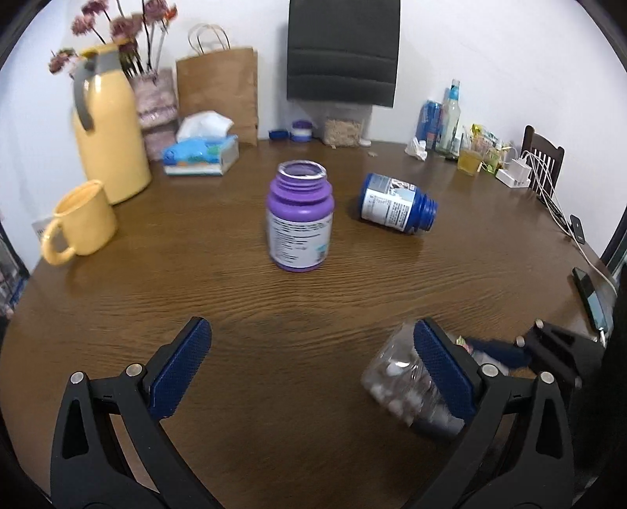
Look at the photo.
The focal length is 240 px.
At what distance from the camera does the tissue box at pixel (202, 153) appear? Reply in plain English. It's roughly 38.2 cm from the lens.
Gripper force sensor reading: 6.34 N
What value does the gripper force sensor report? The gripper force sensor reports 6.34 N.
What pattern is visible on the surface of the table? Wood grain
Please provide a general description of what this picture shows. The picture shows black gripper arms with blue pads over a brown wooden table that holds several containers, a mug, a jug and other household items.
Let me know the depth of the blue bottle at pixel (396, 206). Reply in plain English. 27.5 cm or so.
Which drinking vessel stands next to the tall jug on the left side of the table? A yellow mug
